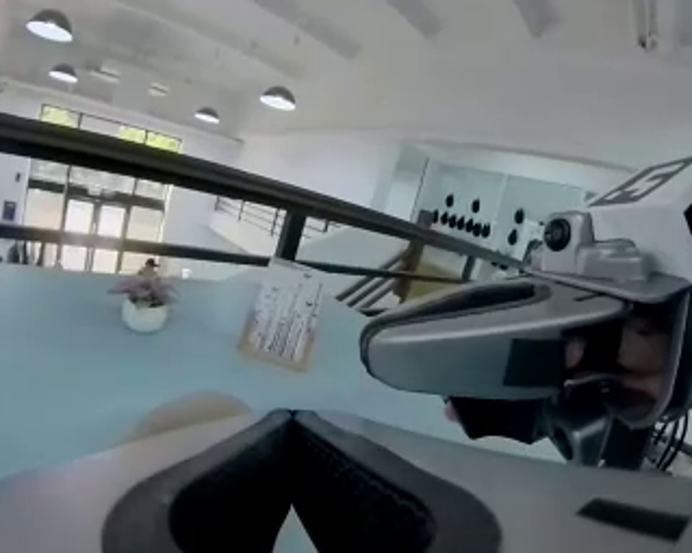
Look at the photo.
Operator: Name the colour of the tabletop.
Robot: Light blue
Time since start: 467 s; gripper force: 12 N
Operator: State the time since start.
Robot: 467 s
Operator: Is the card stand at column 291, row 317 less than 610 mm from the camera?
Robot: Yep.
Operator: Estimate how far the small potted plant at column 146, row 306 lies from the card stand at column 291, row 317 in the physical scene. (in millimeters) A rough figure will do.
Robot: 200 mm.
Operator: Need depth of the small potted plant at column 146, row 306 from the camera. (in millimeters) A rough figure will do.
Robot: 368 mm.
Operator: Of the two, the black railing at column 137, row 161 and pixel column 124, row 335, which one is farther back?
Robot: The black railing at column 137, row 161.
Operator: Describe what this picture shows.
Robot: A robot's grippers are above a table holding a small potted plant and a printed card, with railings and a bright, high-ceilinged hall behind.
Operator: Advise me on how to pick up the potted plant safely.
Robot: Grip it gently around the pot rather than by the leaves, and keep it upright.
